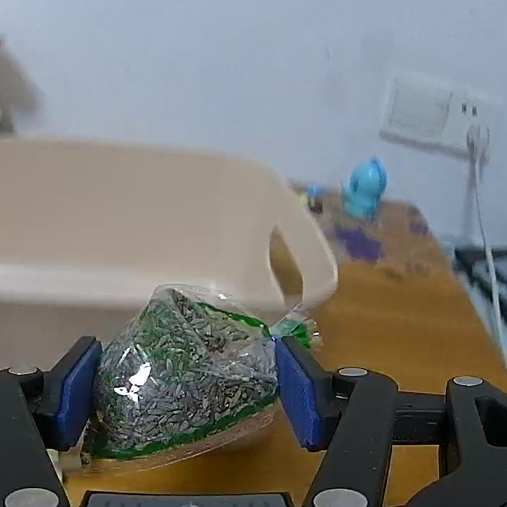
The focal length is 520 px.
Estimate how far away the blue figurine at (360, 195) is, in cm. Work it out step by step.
Real span ~ 7.6 cm
Edges: (352, 216), (376, 158)
Span in the image = sqrt((376 - 352)**2 + (216 - 158)**2) = 63 px
Distance from the camera = focal length * real span / span in the image = 520 * 7.6 / 63 = 62.7 cm
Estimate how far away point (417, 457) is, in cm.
28.9
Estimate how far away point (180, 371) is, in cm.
12.1
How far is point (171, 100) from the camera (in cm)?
66.6
